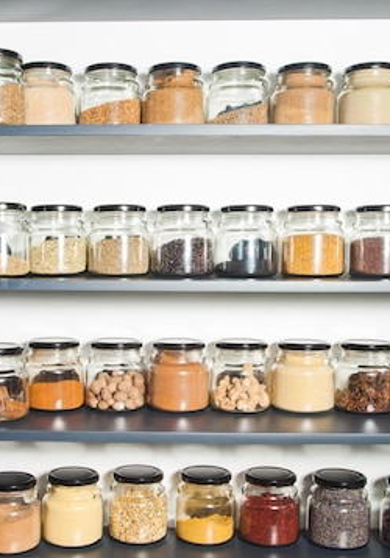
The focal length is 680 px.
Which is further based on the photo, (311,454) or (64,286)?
(311,454)

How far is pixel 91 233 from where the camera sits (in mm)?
1524

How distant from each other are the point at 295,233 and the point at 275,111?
0.27 m

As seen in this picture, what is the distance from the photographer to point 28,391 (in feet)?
5.01

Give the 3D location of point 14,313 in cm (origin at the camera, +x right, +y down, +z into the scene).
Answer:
(-44, 8, 167)

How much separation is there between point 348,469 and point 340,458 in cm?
4

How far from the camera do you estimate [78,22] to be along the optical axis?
1650mm

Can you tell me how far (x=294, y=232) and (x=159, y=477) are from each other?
2.04 feet

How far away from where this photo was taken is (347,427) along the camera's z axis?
1416mm

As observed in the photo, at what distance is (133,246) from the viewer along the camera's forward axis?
147cm

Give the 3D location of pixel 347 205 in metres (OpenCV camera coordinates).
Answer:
(0.37, -0.18, 1.65)

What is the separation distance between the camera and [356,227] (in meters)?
1.51

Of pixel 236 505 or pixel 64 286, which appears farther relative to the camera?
pixel 236 505

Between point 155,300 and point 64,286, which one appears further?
point 155,300

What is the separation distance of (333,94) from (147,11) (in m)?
0.47

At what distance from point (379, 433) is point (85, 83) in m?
0.99

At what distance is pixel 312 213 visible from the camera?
1.48m

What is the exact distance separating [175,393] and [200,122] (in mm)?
588

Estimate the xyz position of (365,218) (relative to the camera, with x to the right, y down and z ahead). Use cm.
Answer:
(38, -13, 150)

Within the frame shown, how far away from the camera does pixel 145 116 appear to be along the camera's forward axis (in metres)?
1.49

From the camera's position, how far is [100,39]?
5.42ft
